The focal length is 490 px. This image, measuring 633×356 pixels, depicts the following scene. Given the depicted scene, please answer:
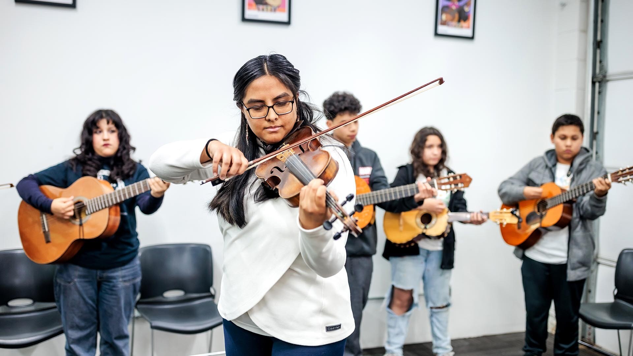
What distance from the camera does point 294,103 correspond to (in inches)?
53.6

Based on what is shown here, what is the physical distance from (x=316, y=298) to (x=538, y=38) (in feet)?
11.0

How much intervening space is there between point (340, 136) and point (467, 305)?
179 centimetres

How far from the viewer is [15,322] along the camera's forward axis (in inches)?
104

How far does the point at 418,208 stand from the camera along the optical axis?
3.01 meters

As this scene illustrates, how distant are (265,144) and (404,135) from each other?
227 cm

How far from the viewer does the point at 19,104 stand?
2.88 m

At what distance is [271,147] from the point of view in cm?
139

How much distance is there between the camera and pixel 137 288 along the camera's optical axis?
105 inches

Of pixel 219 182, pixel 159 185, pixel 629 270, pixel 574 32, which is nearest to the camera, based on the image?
pixel 219 182

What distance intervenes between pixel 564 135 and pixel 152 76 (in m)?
2.57

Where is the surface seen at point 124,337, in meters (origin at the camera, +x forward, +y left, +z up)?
(2.60, 1.02, -0.85)

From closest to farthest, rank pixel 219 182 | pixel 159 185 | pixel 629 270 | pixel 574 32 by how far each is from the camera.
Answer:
1. pixel 219 182
2. pixel 159 185
3. pixel 629 270
4. pixel 574 32

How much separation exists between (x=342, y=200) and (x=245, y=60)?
2.18 meters

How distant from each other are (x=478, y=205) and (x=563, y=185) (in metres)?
0.79

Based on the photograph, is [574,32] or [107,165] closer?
[107,165]

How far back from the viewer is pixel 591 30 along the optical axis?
11.7ft

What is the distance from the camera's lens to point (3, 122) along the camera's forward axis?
286 cm

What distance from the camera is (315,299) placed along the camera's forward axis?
4.13ft

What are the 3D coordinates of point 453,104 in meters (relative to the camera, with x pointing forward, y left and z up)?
(3.63, -1.02, 0.54)

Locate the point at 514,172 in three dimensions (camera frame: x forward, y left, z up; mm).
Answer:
(3818, -1551, 40)

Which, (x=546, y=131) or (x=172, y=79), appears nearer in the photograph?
(x=172, y=79)

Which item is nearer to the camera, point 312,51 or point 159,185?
point 159,185
